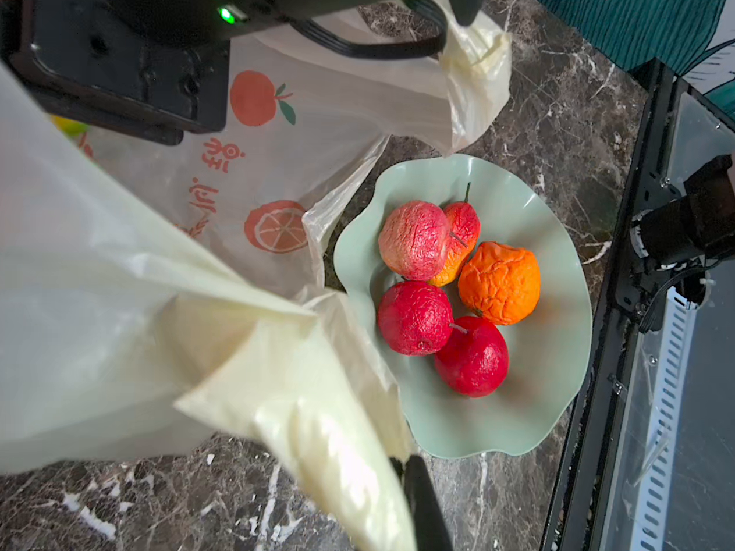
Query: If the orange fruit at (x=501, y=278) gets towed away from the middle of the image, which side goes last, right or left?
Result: Left
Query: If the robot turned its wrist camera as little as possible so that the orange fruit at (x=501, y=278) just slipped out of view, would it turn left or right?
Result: Left
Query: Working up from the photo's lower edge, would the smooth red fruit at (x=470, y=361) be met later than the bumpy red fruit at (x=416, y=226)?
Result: No
